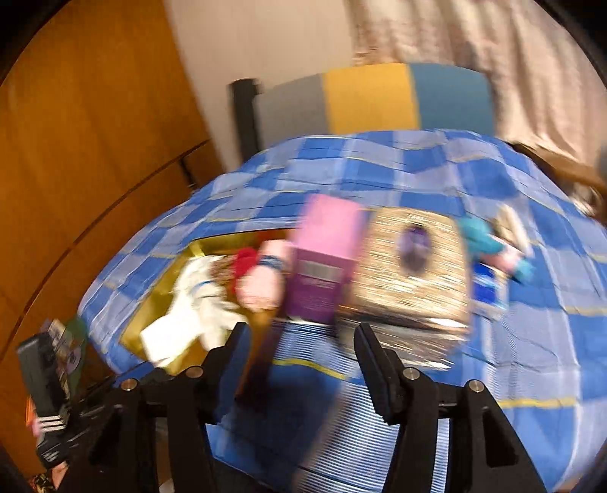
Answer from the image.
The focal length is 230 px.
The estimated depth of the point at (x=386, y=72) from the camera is 26.9 inches.
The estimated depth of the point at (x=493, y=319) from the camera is 8.7 inches.
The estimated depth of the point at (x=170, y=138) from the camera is 41.1 inches.
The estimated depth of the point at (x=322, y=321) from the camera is 11.1 inches.
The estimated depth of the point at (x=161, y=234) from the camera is 28.0 inches.
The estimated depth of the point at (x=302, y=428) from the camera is 7.7 inches.
